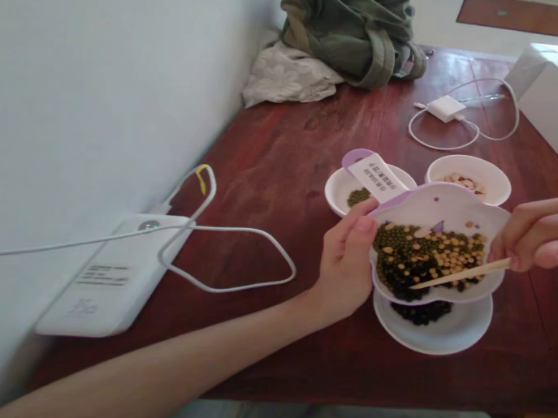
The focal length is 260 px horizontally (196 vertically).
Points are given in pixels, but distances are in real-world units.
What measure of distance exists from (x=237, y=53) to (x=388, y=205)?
485 millimetres

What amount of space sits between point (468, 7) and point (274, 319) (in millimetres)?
1985

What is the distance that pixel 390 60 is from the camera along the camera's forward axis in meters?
0.422

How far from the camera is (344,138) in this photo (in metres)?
0.435

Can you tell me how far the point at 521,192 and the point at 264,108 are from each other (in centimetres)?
51.5

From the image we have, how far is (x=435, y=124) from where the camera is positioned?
0.423 m

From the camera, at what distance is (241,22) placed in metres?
0.458

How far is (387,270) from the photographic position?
0.239 metres

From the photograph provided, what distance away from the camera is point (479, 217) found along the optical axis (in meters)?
0.213

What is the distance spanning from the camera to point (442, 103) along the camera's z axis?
0.398 meters

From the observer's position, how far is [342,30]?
47.4 cm

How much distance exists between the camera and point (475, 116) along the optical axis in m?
0.406

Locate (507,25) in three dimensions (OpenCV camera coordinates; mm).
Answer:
(1226, -1406, 953)

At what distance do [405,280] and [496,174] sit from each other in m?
0.240

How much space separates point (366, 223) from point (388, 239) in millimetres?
58

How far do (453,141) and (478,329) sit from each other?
38.3 cm

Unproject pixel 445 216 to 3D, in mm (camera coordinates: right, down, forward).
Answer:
(158, 15, 224)

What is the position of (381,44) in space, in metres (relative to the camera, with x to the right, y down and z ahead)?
(0.179, -0.427, 0.423)

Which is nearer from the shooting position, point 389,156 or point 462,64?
point 389,156
